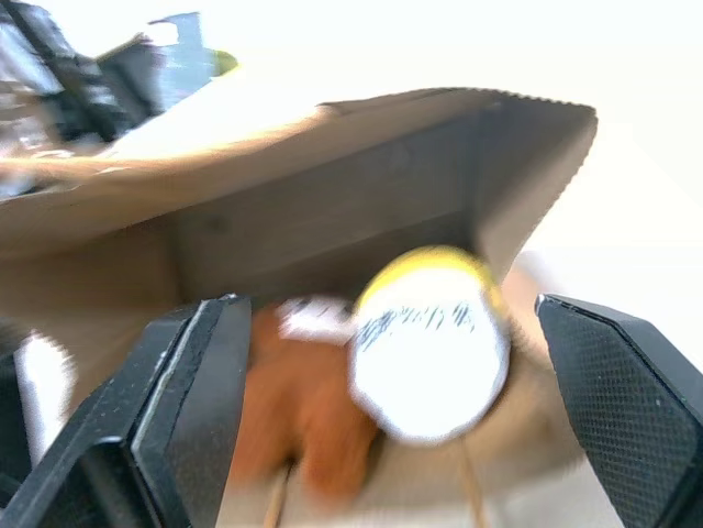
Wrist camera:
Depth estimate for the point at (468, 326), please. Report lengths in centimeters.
About 14.9 cm.
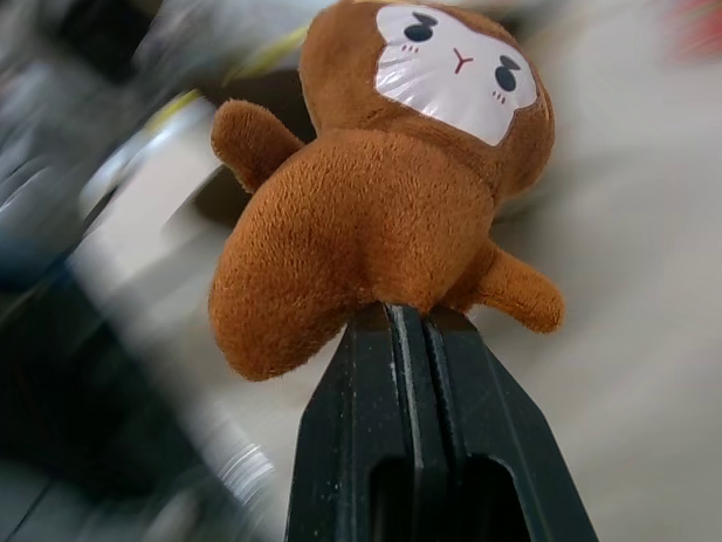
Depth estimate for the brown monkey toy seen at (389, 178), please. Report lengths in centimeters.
About 10.1 cm.
